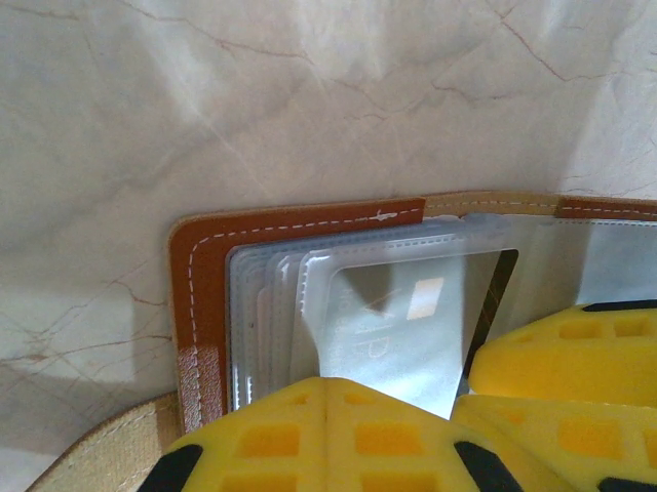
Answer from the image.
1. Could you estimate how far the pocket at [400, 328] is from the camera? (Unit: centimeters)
9.8
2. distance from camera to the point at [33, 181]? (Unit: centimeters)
6.0
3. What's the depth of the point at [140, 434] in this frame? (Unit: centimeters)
8.6
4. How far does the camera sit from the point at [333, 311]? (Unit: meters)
0.088
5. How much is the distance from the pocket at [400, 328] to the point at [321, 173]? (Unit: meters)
0.043
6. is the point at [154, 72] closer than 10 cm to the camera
yes
